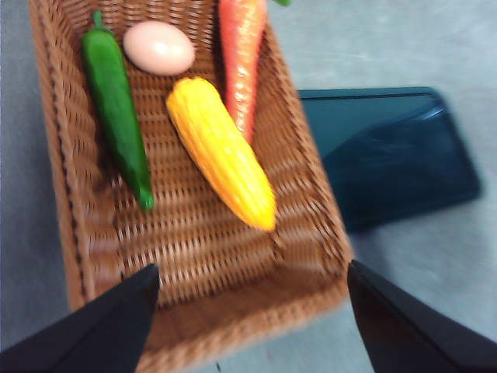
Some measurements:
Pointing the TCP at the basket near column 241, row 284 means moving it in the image down.
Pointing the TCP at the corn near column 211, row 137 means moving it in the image up.
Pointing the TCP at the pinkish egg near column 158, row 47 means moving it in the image up.
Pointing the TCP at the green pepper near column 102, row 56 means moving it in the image up.
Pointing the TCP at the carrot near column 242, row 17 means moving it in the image up.
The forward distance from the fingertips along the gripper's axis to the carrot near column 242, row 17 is 23 centimeters.
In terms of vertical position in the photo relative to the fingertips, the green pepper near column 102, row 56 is further up.
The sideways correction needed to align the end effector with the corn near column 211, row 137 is 3 centimeters to the left.
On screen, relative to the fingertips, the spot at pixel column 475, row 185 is higher.
